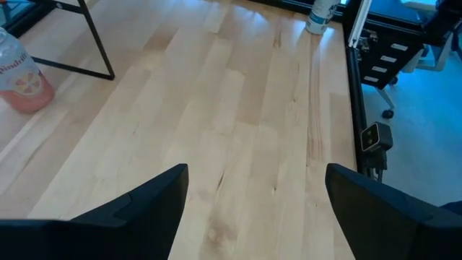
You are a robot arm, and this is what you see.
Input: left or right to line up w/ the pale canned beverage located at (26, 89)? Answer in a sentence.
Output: I'd say left.
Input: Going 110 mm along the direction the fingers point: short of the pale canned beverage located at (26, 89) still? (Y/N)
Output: Y
